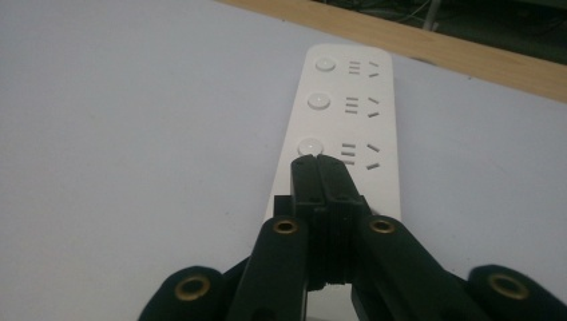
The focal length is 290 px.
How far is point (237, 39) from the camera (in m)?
0.32
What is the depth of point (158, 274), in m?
0.16
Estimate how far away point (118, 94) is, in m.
0.26
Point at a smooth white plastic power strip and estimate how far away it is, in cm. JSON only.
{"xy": [341, 127], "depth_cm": 18.7}
